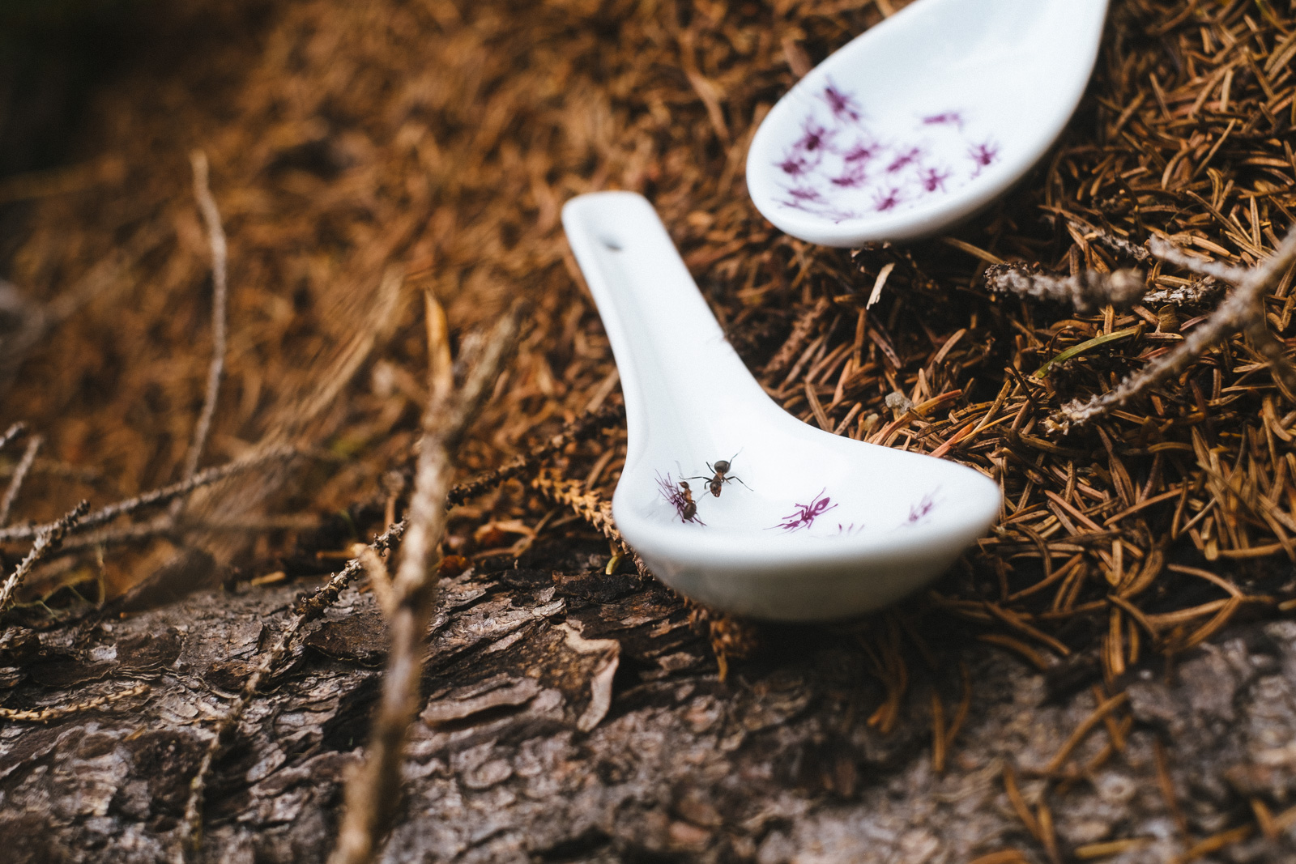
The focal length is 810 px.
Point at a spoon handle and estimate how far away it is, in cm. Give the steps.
Position in the image: (656, 319)
Opposite edges: (591, 194), (710, 427)
Apparent span = √((710 - 591)² + (427 - 194)²) = 262 px
Real span ≈ 6.3 cm
Distance from the camera = focal length · real span / apparent span = 810 · 6.3 / 262 = 19.5 cm
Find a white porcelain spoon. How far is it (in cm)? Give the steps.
Position in the image: (777, 464)
Opposite edges: (563, 211), (893, 600)
Apparent span = √((893 - 563)² + (600 - 211)²) = 510 px
Real span ≈ 10.3 cm
Distance from the camera = focal length · real span / apparent span = 810 · 10.3 / 510 = 16.4 cm
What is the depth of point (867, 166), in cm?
20.7
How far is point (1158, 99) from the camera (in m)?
0.19
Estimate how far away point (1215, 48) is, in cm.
19.3
